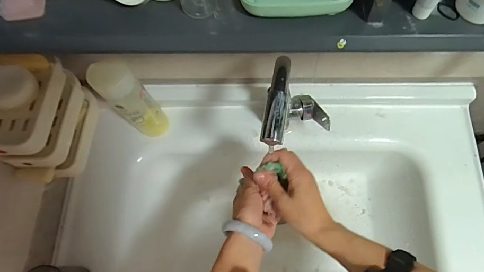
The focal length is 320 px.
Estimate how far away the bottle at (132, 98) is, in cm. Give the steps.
Opposite edges: (92, 63), (166, 132)
True size ≈ 18.0 cm
Apparent size = √((166 - 92)² + (132 - 63)²) = 101 px
Depth = focal length × true size / apparent size = 320 × 18.0 / 101 = 57.0 cm
